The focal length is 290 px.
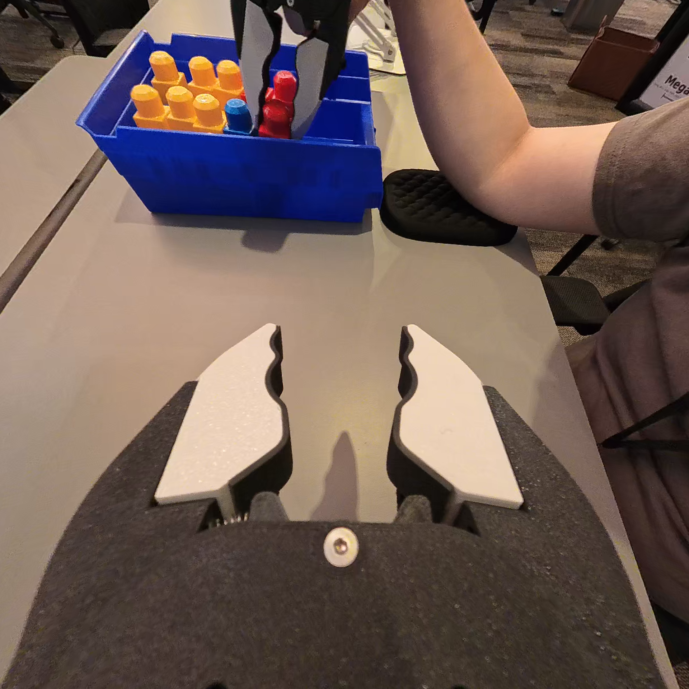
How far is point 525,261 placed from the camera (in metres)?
0.374

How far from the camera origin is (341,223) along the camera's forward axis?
0.378 m

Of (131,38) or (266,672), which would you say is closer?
(266,672)

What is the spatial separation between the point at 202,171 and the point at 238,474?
0.343 meters

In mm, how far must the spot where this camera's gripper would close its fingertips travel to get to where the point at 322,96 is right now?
269

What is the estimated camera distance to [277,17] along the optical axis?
10.12 inches

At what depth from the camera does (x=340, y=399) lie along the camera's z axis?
271mm

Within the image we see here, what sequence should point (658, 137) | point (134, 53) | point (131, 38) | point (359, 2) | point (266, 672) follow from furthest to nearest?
point (131, 38) > point (134, 53) > point (359, 2) > point (658, 137) > point (266, 672)

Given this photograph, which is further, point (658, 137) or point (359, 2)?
point (359, 2)

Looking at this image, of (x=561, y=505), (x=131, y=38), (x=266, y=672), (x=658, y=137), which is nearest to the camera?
(x=266, y=672)

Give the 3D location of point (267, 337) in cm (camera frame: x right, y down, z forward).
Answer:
(-3.0, -0.3, 11.3)

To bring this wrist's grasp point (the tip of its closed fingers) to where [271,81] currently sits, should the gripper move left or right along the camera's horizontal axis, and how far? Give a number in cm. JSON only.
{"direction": "left", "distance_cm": 9.6}

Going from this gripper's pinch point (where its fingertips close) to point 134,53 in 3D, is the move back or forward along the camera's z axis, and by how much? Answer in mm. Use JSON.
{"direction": "forward", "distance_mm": 190}

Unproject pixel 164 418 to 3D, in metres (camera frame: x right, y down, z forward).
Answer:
(-0.048, 0.020, 0.078)

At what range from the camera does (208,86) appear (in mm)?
352

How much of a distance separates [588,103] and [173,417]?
3.279 metres

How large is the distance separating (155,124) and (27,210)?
19.0 centimetres

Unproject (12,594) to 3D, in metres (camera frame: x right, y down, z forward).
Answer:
(-0.220, 0.165, 0.191)

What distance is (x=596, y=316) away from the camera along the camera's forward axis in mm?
482

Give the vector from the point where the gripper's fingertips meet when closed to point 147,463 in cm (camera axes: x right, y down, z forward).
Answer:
(-4.4, 3.5, -7.8)

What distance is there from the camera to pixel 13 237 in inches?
12.74

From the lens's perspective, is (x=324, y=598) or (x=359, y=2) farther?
(x=359, y=2)

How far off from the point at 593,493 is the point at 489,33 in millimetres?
3835

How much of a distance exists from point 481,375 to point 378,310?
126mm

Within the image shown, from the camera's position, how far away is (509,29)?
2.636m

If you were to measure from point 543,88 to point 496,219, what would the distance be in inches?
111.43

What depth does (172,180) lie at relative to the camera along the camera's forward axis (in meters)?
0.313
